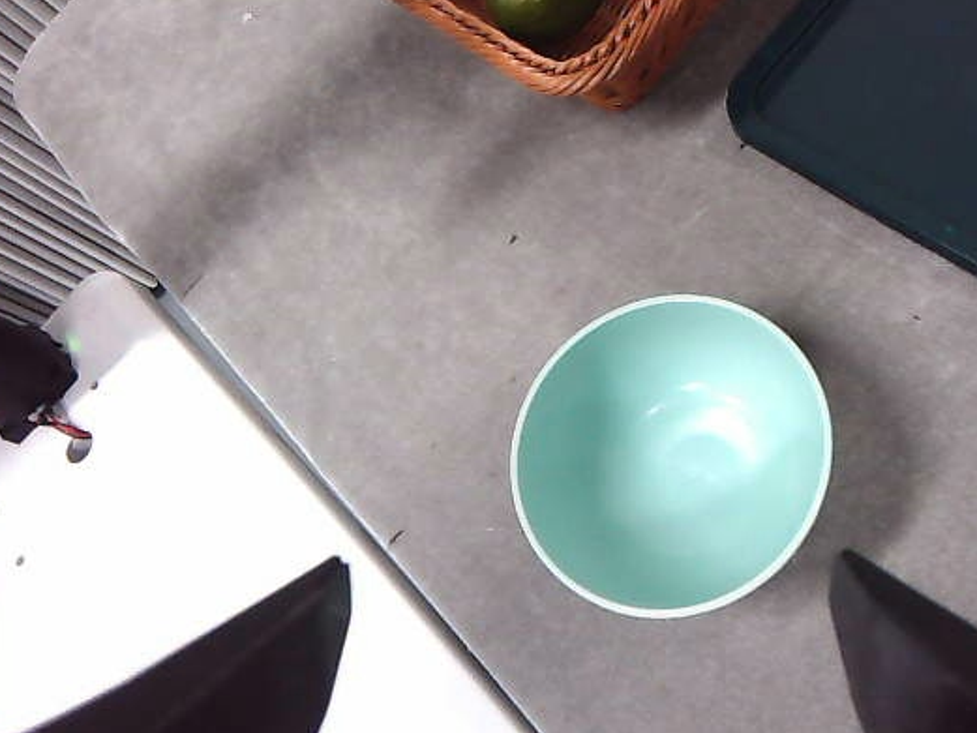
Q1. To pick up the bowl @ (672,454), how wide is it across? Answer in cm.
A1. Just about 11.7 centimetres.

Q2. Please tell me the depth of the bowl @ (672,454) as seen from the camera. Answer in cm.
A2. The camera is 35.7 centimetres from the bowl @ (672,454).

